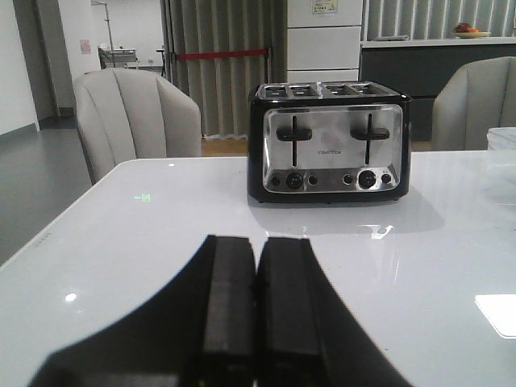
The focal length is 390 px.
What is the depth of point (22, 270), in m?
0.50
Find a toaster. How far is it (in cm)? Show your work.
Location: (330, 141)
Edges: (248, 141), (409, 141)
Apparent size = 409 - 248 = 161 px
True size ≈ 25.3 cm
Depth = focal length * true size / apparent size = 390 * 25.3 / 161 = 61.3 cm
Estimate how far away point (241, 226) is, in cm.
59.4
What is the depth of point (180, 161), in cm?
92.3
